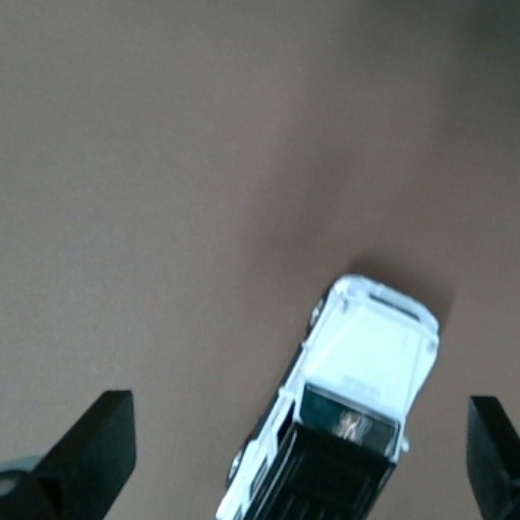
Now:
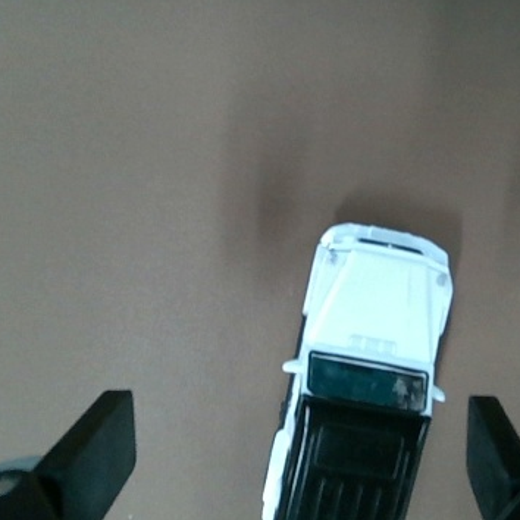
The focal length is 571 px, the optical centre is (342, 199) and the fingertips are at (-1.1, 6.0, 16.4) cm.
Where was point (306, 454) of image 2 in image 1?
[284, 471]
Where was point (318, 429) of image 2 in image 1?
[300, 453]
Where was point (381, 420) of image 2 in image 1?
[353, 457]
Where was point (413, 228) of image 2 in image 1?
[413, 292]
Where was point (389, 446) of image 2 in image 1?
[356, 480]
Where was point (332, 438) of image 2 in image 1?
[310, 463]
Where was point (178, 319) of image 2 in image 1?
[186, 324]
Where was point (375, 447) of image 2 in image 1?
[344, 478]
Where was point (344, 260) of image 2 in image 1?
[353, 312]
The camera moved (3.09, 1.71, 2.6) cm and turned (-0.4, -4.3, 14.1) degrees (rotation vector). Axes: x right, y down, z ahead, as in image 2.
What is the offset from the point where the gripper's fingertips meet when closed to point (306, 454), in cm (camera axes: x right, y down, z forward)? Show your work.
Match in image 1: (284, 471)
Lens distortion: small
With the camera's turn undone = (284, 471) rotated by (0.4, 4.3, -14.1) degrees = (394, 467)
Shift in x = 394 − 306 = 88 px
Pixels from centre = 394 − 342 = 52 px
Depth = (focal length × move right − pixels from centre × move ahead) / shift = (571 × 3.09 − 52 × 2.6) / 88 = (1764.39 − 135.2) / 88 = 1629.19 / 88 = 18.5 cm
Right of the camera = (x − centre x) × depth / focal length = (306 − 342) × 18.5 / 571 = -1.2 cm
Down from the camera = (y − centre y) × depth / focal length = (454 − 199) × 18.5 / 571 = 8.3 cm
From the fingertips = (right, down, depth) − fingertips = (-1.2, 8.3, 18.5) − (-1.1, 6.0, 16.4) = (-0.1, 2.3, 2.1) cm
Would closing now pinch that exact spot? no
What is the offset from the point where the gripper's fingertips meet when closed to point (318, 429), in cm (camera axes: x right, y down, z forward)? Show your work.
Match in image 1: (300, 453)
Lens distortion: small
With the camera's turn undone = (300, 453) rotated by (0.4, 4.3, -14.1) degrees = (405, 446)
Shift in x = 405 − 318 = 87 px
Pixels from centre = 405 − 342 = 63 px
Depth = (focal length × move right − pixels from centre × move ahead) / shift = (571 × 3.09 − 63 × 2.6) / 87 = (1764.39 − 163.8) / 87 = 1600.59 / 87 = 18.4 cm
Right of the camera = (x − centre x) × depth / focal length = (318 − 342) × 18.4 / 571 = -0.8 cm
Down from the camera = (y − centre y) × depth / focal length = (429 − 199) × 18.4 / 571 = 7.4 cm
From the fingertips = (right, down, depth) − fingertips = (-0.8, 7.4, 18.4) − (-1.1, 6.0, 16.4) = (0.3, 1.4, 2.0) cm
Would closing now pinch that exact spot? no
